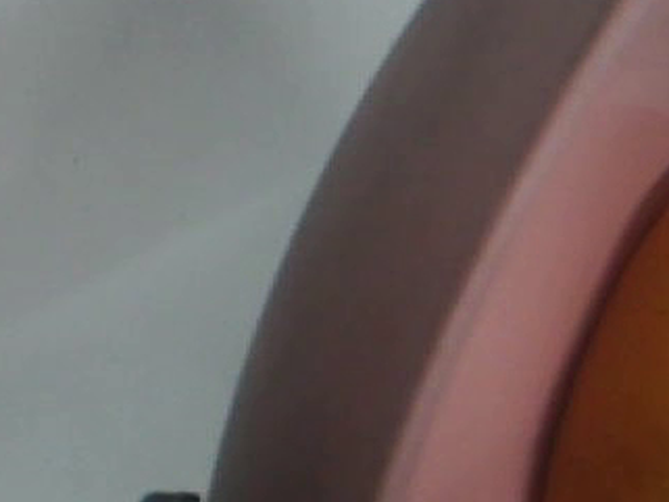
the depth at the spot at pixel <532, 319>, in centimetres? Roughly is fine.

14 cm

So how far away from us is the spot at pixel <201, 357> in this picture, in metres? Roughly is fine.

0.32 m

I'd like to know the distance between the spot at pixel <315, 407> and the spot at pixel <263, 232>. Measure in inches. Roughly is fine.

10 in

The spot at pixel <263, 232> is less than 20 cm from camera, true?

No

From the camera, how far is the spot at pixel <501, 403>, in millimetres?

141 mm

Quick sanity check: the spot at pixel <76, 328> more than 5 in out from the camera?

Yes

